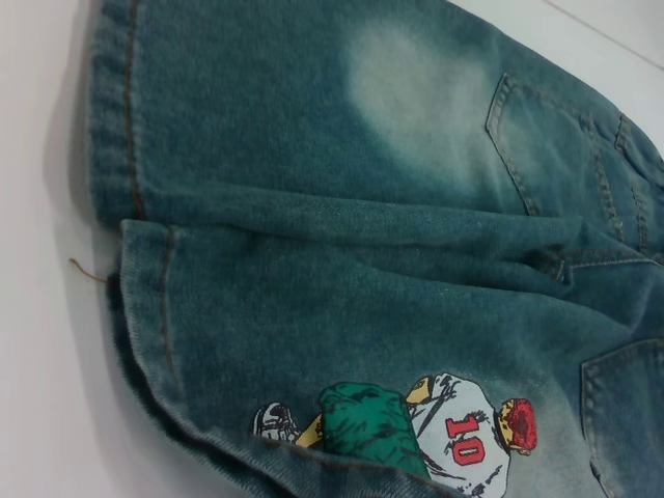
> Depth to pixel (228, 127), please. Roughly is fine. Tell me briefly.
It's about 249 millimeters away.
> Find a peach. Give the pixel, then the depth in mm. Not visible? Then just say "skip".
skip
